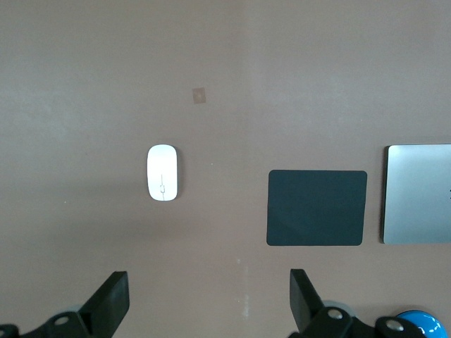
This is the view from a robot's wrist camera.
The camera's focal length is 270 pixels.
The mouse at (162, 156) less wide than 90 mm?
Yes.
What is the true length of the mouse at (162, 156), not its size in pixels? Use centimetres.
11.2 cm.
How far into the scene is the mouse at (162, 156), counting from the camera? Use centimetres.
53.3 cm.
